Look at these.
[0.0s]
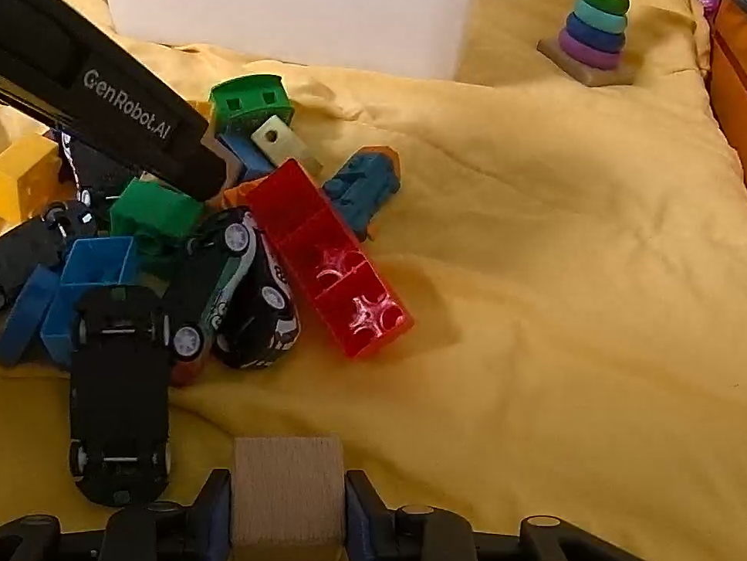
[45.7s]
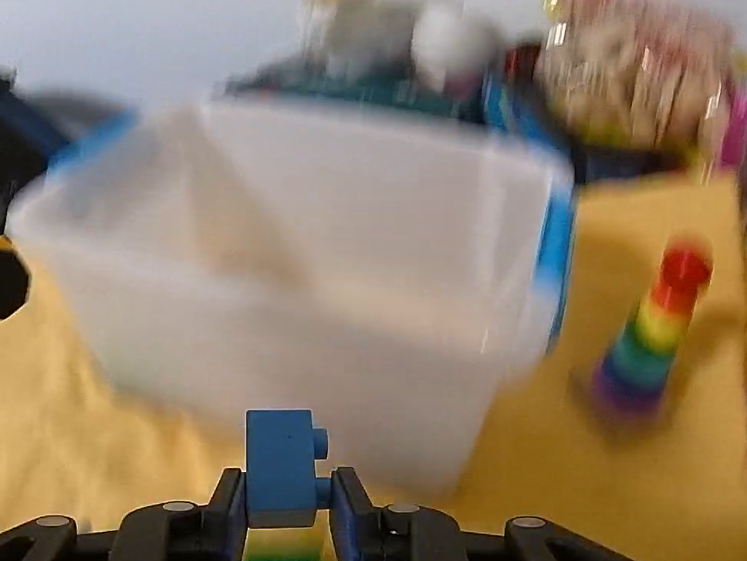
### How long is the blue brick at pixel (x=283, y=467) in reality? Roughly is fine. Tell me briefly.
It's about 3 centimetres long.

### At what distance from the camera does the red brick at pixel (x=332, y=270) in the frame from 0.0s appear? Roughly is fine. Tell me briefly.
19 centimetres, roughly.

